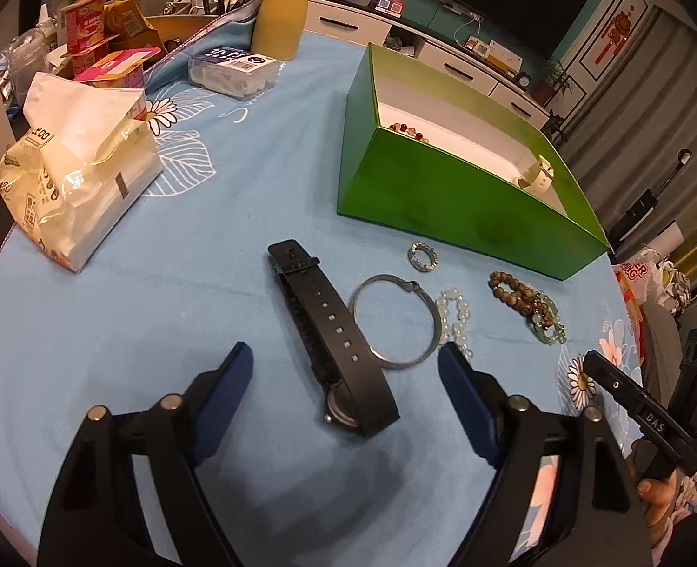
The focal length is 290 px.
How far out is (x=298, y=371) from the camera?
0.138m

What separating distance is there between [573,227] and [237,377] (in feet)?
0.845

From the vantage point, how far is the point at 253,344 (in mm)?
136

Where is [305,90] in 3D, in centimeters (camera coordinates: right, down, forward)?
(-4.7, -21.1, 26.0)

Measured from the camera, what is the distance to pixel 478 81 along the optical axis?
1.431m

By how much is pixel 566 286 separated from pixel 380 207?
0.252 meters

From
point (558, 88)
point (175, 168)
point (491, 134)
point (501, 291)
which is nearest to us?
point (175, 168)

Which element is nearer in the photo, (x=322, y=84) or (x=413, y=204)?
(x=413, y=204)

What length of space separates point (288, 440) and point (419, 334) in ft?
0.321

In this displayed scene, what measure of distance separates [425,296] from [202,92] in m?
0.280

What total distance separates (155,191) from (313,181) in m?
0.114

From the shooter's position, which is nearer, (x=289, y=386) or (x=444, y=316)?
(x=289, y=386)

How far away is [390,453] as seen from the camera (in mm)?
132

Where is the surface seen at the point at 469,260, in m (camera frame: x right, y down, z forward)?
(0.098, -0.017, 0.216)

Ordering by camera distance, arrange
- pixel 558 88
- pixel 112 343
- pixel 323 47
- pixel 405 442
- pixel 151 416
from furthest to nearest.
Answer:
1. pixel 558 88
2. pixel 323 47
3. pixel 405 442
4. pixel 112 343
5. pixel 151 416

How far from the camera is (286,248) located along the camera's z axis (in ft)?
0.493

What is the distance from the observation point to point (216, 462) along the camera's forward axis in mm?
104

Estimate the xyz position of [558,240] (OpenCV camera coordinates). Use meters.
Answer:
(0.185, -0.035, 0.199)

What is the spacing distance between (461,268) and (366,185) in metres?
0.100

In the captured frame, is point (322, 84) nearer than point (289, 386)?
No

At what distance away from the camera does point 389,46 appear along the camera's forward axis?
1.324 metres

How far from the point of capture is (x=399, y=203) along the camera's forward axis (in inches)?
7.06

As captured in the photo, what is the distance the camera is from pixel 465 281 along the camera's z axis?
0.669 ft
